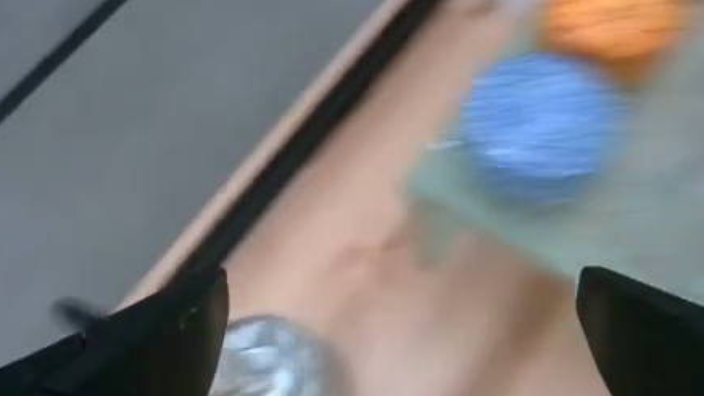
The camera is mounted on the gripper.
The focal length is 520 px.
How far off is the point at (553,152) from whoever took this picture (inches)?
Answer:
It's 7.9 inches away.
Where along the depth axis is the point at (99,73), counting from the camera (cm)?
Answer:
Close to 162.6 centimeters.
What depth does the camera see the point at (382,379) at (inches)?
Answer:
It's about 14.2 inches away.
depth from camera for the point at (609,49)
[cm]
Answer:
About 22.4 centimeters from the camera.
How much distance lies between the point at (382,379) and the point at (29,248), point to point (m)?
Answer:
I get 1.346 meters.
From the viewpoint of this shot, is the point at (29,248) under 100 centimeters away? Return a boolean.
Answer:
false
